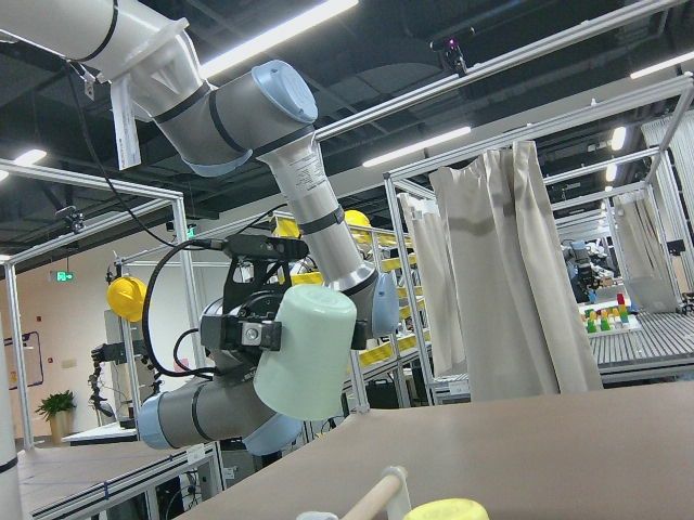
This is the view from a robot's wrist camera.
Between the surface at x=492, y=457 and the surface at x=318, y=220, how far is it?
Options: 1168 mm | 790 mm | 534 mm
534 mm
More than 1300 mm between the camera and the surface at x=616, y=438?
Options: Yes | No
No
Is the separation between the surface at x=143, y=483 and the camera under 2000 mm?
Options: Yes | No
Yes
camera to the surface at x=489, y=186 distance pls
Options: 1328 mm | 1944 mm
1944 mm
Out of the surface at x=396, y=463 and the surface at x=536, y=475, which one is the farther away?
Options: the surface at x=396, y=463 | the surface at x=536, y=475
the surface at x=396, y=463
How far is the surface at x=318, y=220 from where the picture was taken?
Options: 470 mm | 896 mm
896 mm
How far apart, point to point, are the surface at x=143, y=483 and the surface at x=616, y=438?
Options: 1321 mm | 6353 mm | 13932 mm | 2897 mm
1321 mm
